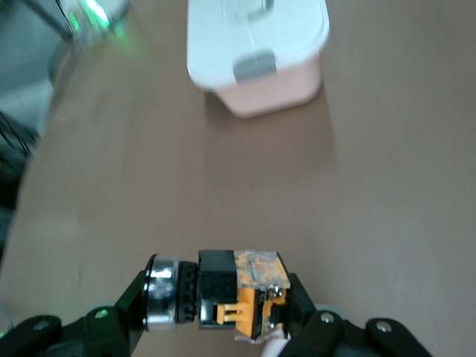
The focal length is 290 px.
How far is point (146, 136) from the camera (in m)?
0.68
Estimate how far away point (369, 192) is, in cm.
46.6
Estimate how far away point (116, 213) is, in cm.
63.2
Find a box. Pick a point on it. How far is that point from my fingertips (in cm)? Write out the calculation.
Where the fingertips would meet: at (220, 284), depth: about 16.4 cm
Box: at (253, 50), depth: about 46.0 cm
Ahead = object depth - fingertip depth = 46.0 - 16.4 = 29.6 cm
Right of the fingertips: about 3.4 cm
Down from the fingertips: about -26.7 cm
Straight-line distance = sqrt(ahead^2 + right^2 + down^2) = sqrt(29.6^2 + 3.4^2 + (-26.7)^2) = 40.0 cm
